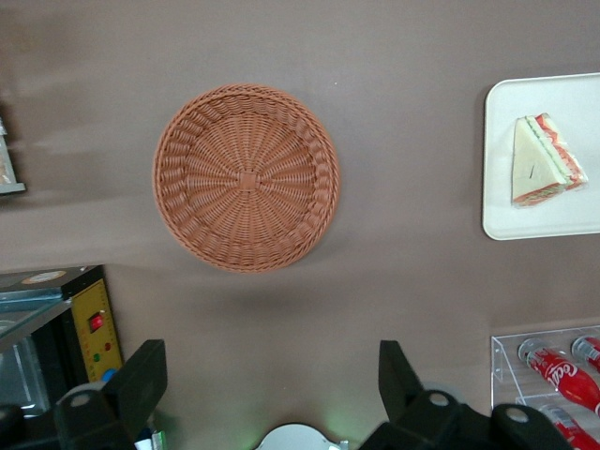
After mirroring the image left-to-right, is the tray at (569, 97) on the left or right side?
Answer: left
If the tray at (569, 97) were knocked straight sideways toward the farther of the photo's left and right edges, which edge would it head for, right or left?
Answer: left
